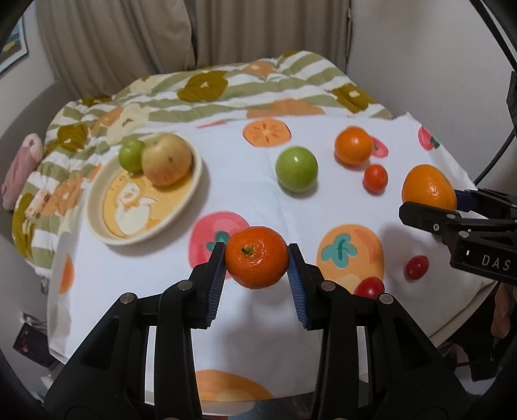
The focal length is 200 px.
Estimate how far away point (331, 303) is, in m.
0.07
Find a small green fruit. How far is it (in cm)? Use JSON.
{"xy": [131, 154], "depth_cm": 25.1}
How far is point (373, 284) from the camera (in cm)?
15.8
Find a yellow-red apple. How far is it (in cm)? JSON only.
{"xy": [166, 159], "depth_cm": 22.5}
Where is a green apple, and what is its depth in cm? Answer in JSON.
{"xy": [296, 169], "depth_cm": 22.2}
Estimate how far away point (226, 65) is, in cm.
104.6
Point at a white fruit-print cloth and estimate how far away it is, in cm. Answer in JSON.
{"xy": [252, 184], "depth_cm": 26.4}
